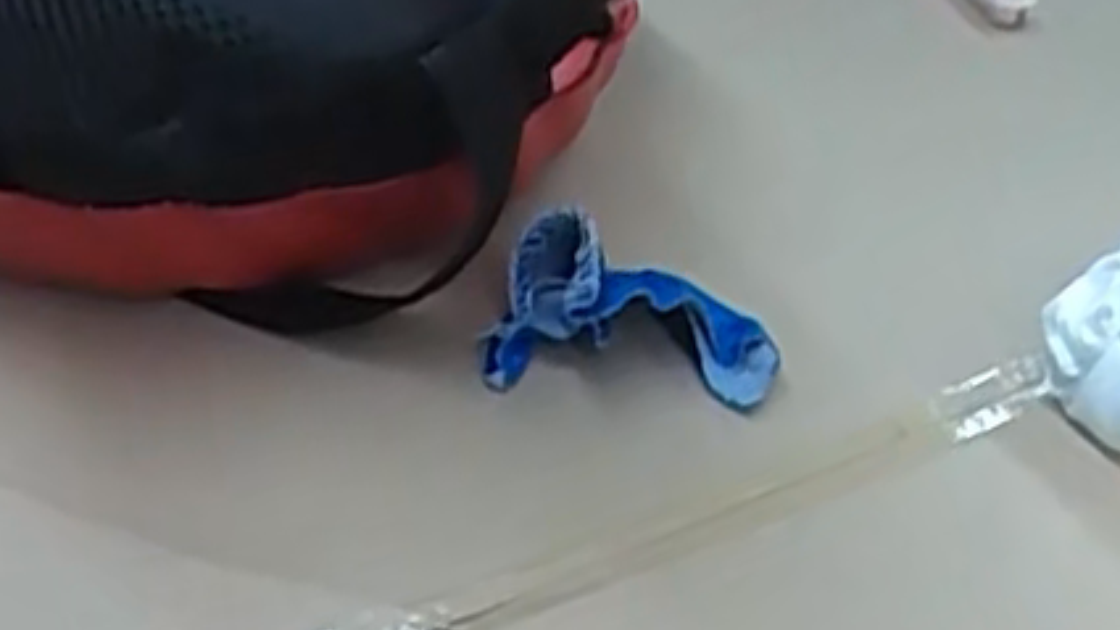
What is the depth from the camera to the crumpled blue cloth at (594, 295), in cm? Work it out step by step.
Edge pixels: (484, 336), (781, 362)
Actual size across the view ≈ 7.2 cm
Size in pixels = √((781 - 484)² + (362 - 336)²) = 298 px
Focal length ≈ 1630 px
Depth = focal length × actual size / size in pixels = 1630 × 7.2 / 298 = 39.4 cm
